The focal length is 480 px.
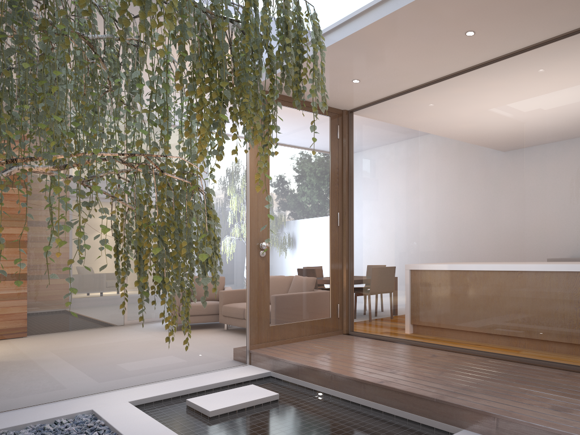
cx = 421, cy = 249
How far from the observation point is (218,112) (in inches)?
61.1

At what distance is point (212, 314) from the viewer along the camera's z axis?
420cm

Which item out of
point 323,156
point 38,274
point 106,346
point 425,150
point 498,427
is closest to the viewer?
point 498,427

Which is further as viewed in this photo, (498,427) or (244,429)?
(244,429)

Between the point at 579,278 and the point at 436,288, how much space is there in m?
1.37

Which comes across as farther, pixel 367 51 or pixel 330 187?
pixel 330 187

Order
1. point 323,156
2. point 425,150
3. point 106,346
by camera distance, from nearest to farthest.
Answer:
point 106,346, point 425,150, point 323,156

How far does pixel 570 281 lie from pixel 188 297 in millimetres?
2509

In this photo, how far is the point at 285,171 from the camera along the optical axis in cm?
473

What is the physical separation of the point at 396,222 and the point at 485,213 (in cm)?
108

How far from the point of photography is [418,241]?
14.9 feet

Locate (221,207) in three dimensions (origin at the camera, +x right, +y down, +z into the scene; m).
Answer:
(-1.82, -0.38, 4.26)

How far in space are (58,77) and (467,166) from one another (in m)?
2.84

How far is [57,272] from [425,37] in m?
3.12

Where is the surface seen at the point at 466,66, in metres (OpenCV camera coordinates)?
(0.33, -1.57, 4.09)

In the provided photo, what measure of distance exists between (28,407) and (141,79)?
9.16ft

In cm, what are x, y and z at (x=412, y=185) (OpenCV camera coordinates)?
(-13, -62, 459)

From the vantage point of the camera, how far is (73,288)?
6.25 ft

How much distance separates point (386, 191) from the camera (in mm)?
4842

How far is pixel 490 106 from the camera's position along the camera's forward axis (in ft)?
13.0

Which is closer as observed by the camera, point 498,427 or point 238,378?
point 498,427

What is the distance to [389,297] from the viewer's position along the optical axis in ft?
15.8

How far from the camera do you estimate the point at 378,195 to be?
4.92m
